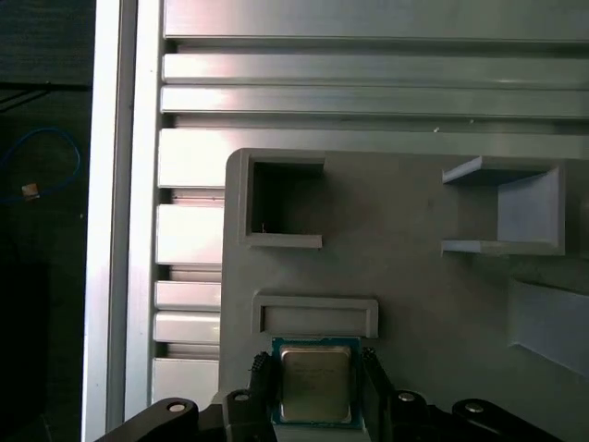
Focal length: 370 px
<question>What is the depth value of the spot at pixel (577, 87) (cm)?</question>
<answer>18.7cm.</answer>
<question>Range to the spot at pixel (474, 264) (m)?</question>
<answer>0.178m.</answer>
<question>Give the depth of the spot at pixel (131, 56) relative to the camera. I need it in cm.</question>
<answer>19.7cm.</answer>
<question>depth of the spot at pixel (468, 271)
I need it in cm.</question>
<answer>17.8cm.</answer>
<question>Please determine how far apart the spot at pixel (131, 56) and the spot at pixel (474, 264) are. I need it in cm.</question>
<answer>20.9cm.</answer>
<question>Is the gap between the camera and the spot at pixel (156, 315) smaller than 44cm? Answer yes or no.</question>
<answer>Yes.</answer>
